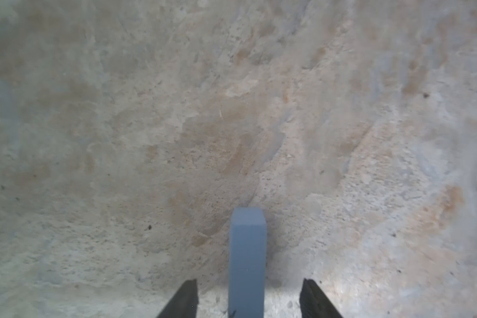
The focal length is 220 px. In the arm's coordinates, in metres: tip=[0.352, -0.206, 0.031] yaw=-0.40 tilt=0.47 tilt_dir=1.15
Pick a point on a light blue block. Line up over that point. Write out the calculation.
Light blue block: at (248, 255)
Where the gripper would land: (247, 292)
Offset right in the picture ≈ 0.000 m
Offset up in the picture ≈ 0.017 m
Picture right, in the arm's axes = (cos(yaw), sin(yaw)) = (cos(-0.40), sin(-0.40)) = (0.921, -0.389)
Picture up, in the arm's axes = (-sin(yaw), cos(yaw)) = (0.389, 0.921)
Move = offset right × picture right + offset up × picture up = 0.000 × (0.921, -0.389) + 0.017 × (0.389, 0.921) = (0.007, 0.016) m
New position = tip + move = (0.352, -0.206) + (0.007, 0.016) = (0.359, -0.190) m
Length of the move = √(0.007² + 0.016²) = 0.017 m
Lined up to begin with (within 0.02 m)? 0.017 < 0.02, so yes
